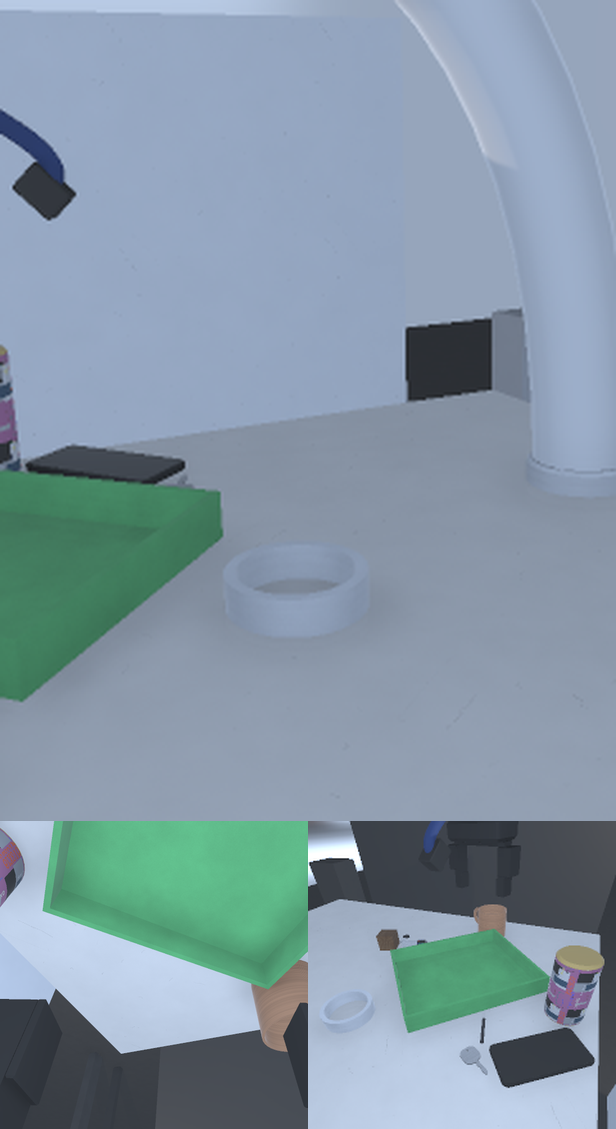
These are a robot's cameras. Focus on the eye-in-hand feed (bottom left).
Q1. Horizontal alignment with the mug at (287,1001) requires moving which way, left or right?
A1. Right.

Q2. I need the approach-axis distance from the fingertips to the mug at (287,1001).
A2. 13.3 cm.

